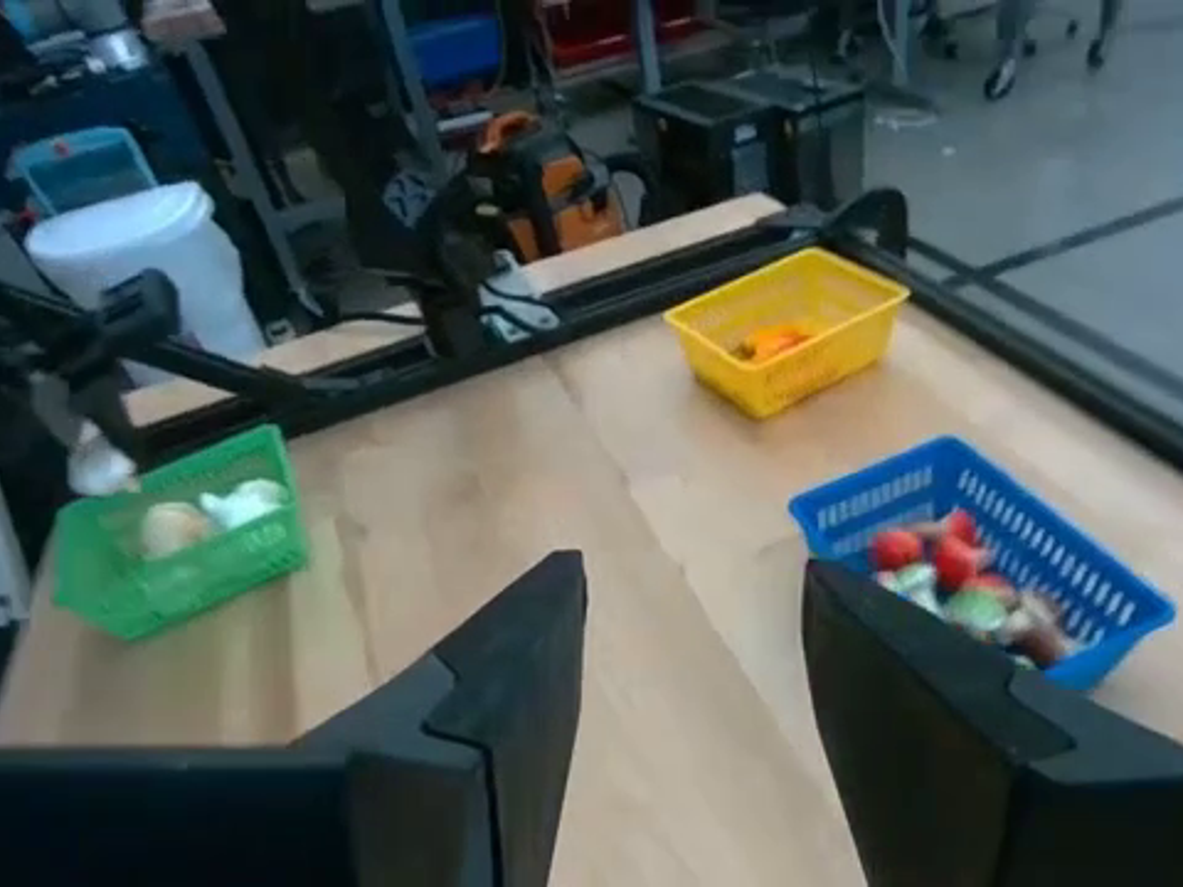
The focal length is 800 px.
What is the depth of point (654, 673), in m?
0.435
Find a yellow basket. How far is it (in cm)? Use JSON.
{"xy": [821, 294], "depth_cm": 66.7}
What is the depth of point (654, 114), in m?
2.364
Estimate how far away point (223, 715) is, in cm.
46.1
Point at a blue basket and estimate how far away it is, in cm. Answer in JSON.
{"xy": [935, 479], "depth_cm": 46.4}
